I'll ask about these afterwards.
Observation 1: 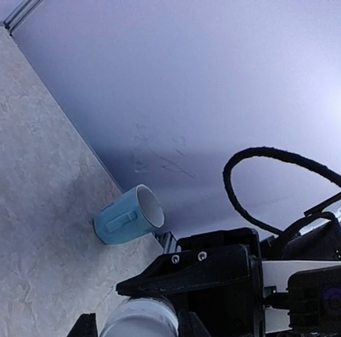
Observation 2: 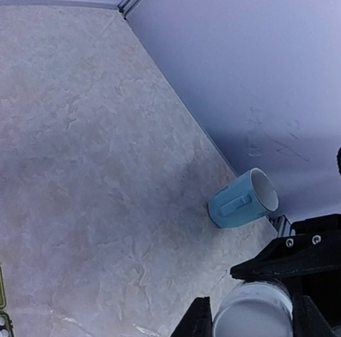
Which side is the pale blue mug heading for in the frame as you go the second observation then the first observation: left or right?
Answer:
Left
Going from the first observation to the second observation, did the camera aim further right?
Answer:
No
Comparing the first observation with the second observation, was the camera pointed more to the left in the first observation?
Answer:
No
